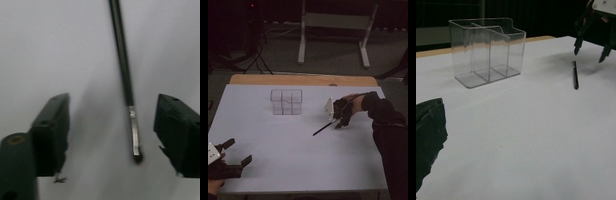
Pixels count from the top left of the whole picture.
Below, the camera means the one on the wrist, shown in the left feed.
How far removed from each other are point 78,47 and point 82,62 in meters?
0.011

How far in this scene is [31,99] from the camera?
5.23 inches

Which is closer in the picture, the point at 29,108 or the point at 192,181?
the point at 29,108

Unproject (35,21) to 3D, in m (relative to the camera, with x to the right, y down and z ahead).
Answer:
(-0.045, -0.054, 0.123)

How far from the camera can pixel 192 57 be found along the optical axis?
0.456 ft

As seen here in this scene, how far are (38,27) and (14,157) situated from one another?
9.8 cm

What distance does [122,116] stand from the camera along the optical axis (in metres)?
0.142

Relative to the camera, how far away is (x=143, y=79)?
5.44 inches

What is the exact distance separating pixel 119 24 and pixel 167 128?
79 millimetres

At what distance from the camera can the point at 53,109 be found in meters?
0.082

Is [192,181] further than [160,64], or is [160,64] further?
[192,181]

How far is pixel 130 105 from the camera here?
0.138 m

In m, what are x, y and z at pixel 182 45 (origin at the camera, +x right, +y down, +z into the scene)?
(0.061, -0.041, 0.136)

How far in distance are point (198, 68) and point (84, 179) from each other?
127 mm

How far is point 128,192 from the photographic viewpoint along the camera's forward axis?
156 millimetres

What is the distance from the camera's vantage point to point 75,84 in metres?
0.134

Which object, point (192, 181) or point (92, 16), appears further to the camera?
point (192, 181)
